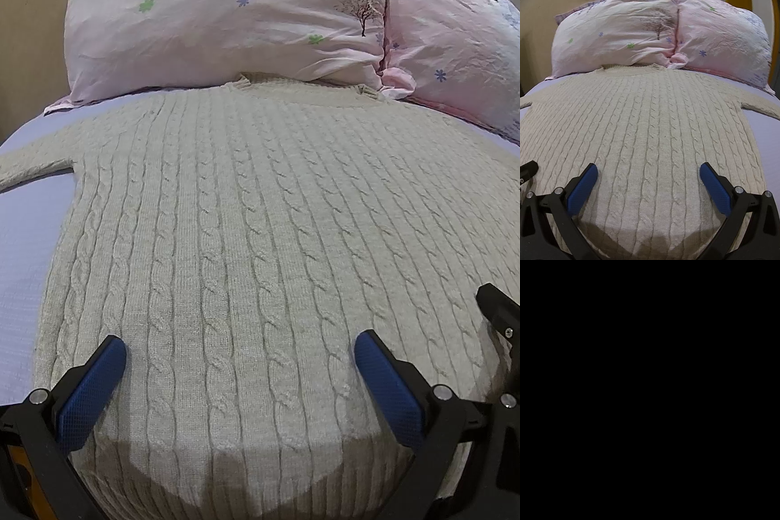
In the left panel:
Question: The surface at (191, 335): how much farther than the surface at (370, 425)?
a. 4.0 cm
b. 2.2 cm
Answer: b

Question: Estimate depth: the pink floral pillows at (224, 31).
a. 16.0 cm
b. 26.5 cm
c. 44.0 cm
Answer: b

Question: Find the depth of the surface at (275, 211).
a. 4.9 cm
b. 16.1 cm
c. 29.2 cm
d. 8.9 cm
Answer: b

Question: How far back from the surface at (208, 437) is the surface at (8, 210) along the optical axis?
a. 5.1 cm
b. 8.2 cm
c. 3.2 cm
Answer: b

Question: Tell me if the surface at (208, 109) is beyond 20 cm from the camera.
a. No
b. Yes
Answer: b

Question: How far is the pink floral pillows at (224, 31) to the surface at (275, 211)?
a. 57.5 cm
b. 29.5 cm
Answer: b

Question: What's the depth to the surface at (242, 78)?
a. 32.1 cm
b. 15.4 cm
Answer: a

